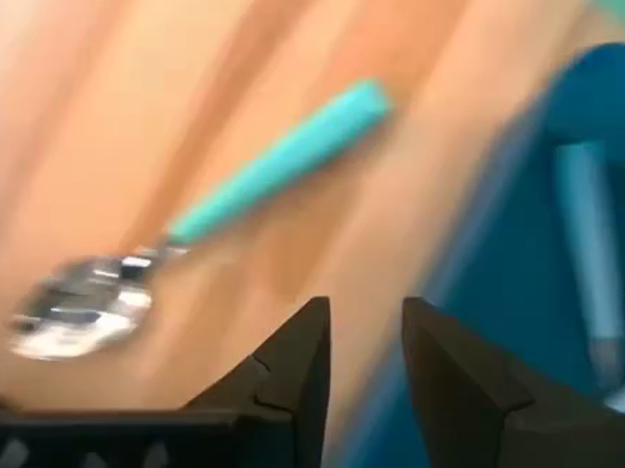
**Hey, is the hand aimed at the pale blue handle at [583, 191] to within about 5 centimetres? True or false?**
false

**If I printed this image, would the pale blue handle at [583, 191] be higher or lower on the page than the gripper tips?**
higher

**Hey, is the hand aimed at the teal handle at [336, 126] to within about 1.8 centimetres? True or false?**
false

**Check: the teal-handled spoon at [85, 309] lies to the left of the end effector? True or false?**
true

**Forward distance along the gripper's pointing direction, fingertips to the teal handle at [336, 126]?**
11.1 centimetres

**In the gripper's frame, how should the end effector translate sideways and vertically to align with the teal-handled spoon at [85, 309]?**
12.1 centimetres left and 4.7 centimetres down

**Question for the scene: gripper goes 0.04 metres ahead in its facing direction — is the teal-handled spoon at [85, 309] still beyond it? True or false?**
true

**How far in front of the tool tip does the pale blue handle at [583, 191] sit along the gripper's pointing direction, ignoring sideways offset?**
10.4 centimetres

